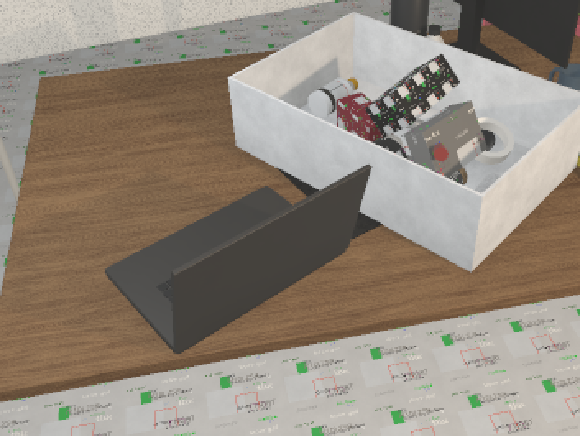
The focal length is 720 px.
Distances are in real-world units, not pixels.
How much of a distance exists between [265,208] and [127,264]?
10.91 inches

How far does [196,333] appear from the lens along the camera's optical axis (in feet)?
3.709

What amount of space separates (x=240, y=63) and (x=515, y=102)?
0.728 metres

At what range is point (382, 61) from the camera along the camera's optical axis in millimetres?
1680

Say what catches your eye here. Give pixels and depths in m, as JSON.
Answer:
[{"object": "bottle", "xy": [331, 96], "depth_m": 1.604}, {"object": "box", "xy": [451, 134], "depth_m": 1.296}]

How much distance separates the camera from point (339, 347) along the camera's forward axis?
210.0 cm

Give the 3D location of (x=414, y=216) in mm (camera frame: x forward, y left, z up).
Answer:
(1273, -224, 3)

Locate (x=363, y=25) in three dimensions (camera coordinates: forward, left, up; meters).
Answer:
(1.662, -0.174, 0.451)

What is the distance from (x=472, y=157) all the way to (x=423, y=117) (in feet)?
1.013

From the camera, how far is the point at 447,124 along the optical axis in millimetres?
1292

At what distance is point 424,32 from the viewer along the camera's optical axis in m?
1.634

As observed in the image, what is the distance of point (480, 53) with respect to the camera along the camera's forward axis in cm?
181.5

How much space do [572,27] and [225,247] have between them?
0.899 meters

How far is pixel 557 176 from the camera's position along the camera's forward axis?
138.8cm

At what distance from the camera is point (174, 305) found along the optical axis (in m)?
1.022
